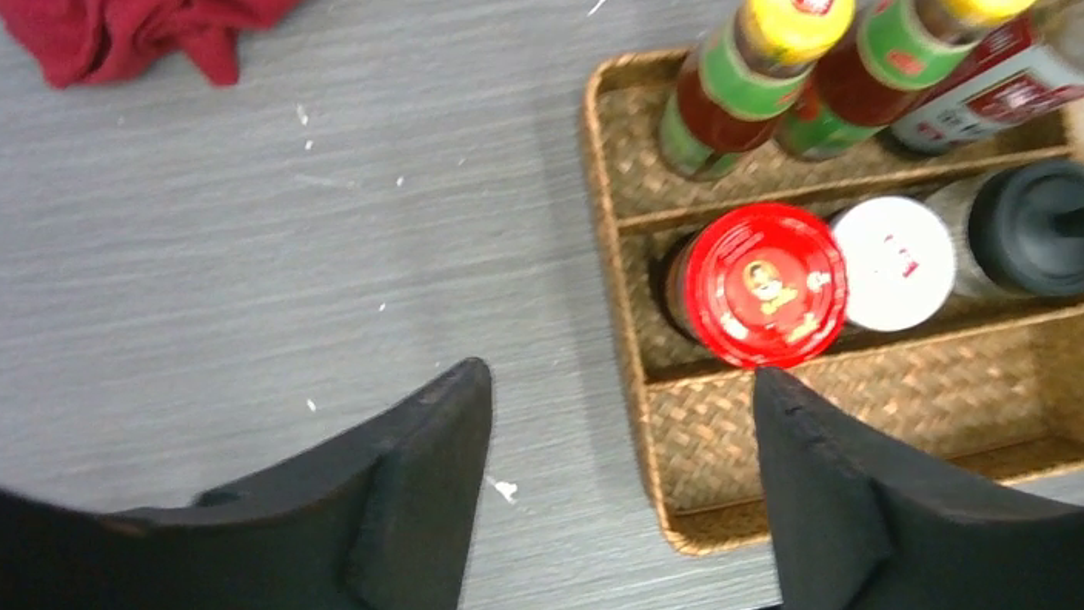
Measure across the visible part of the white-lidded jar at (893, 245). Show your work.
Physical span: about 6.0 cm
Edges: (885, 196), (908, 327)
Apparent span = sqrt((908 - 885)^2 + (327 - 196)^2) = 133 px
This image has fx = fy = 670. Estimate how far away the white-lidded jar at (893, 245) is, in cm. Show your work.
Distance = focal length * physical span / apparent span = 670 * 6.0 / 133 = 30.2 cm
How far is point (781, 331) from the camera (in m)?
0.257
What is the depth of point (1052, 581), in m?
0.049
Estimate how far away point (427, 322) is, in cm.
38.5
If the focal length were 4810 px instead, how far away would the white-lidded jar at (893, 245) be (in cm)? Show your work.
Distance = focal length * physical span / apparent span = 4810 * 6.0 / 133 = 217.0 cm
